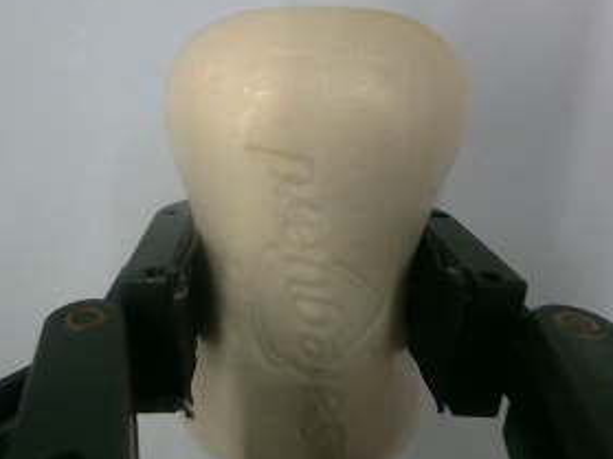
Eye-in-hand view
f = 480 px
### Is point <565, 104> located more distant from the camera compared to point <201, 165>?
yes

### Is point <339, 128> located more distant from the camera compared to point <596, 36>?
no

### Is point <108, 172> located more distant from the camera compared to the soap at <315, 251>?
yes

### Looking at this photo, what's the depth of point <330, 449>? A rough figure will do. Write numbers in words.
nine centimetres

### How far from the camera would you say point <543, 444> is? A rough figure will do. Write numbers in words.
seven centimetres

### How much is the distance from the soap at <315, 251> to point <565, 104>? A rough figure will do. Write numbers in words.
ten centimetres

